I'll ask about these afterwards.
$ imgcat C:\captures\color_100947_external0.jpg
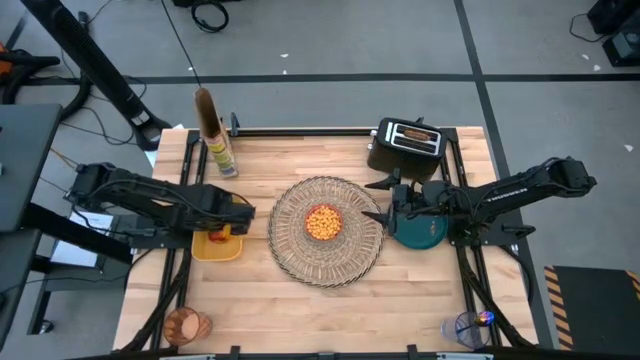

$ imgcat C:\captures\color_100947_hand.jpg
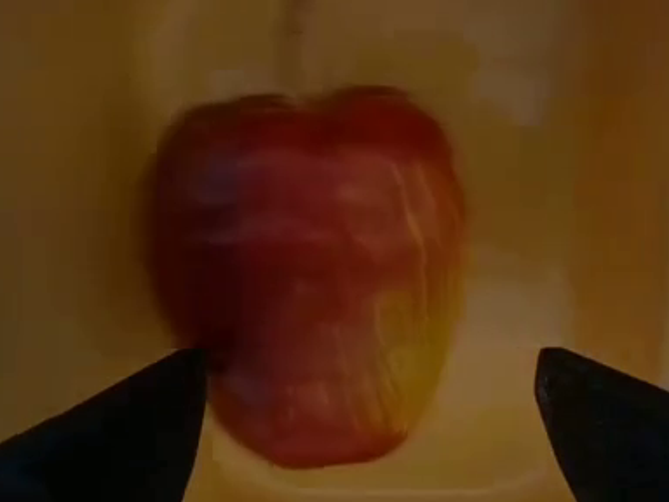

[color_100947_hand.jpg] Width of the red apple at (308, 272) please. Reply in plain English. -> It's about 62 mm across.
